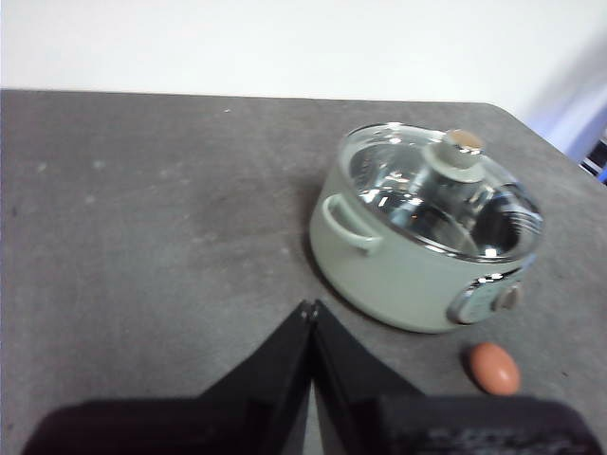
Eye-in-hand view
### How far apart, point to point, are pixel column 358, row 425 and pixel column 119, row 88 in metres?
0.762

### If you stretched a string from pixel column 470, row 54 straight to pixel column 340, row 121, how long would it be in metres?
0.396

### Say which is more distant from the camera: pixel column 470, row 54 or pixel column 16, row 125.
pixel column 470, row 54

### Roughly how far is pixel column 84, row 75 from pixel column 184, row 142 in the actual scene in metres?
0.194

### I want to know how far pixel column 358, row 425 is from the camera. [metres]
0.068

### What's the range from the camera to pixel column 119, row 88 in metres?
0.709

